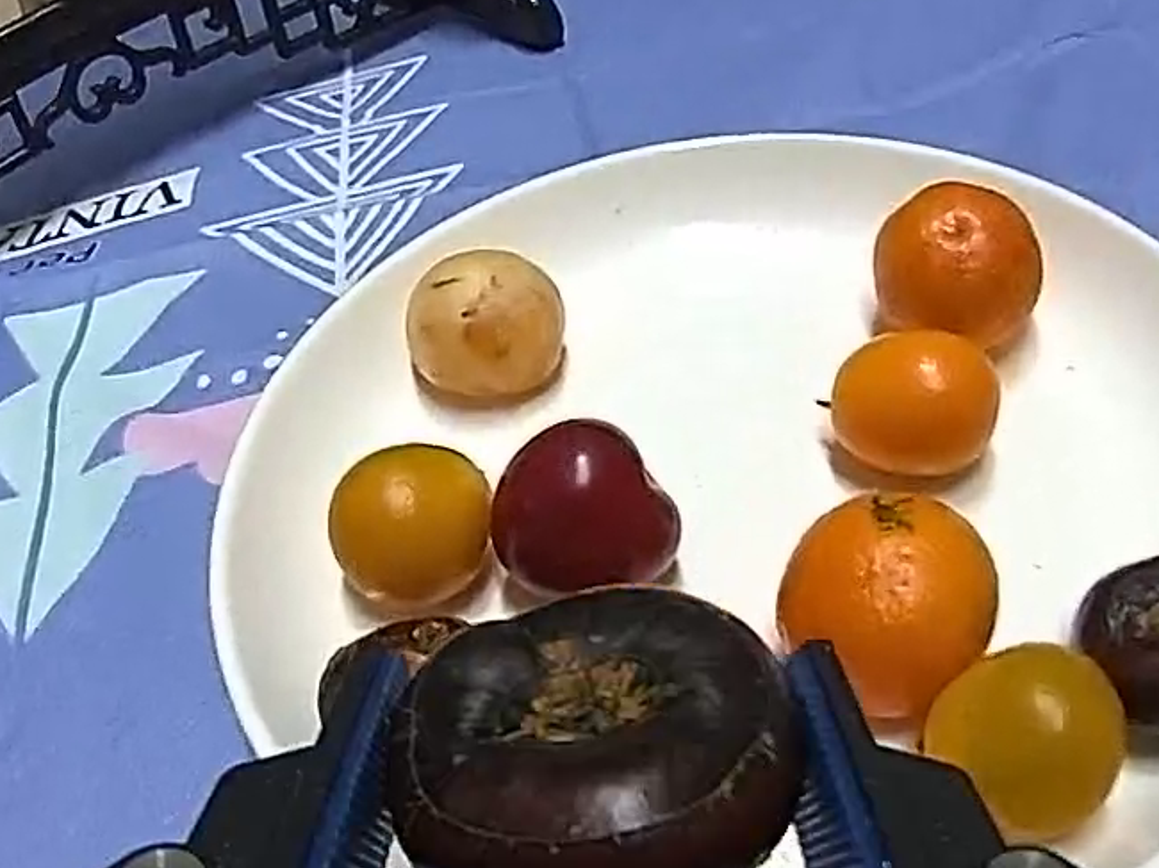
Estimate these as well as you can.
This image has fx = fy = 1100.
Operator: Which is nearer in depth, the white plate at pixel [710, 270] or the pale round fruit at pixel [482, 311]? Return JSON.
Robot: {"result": "pale round fruit"}
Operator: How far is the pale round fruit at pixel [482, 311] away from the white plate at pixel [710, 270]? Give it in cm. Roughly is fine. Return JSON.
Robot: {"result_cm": 8}
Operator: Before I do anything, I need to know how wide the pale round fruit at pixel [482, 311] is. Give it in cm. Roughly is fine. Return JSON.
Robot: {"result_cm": 4}
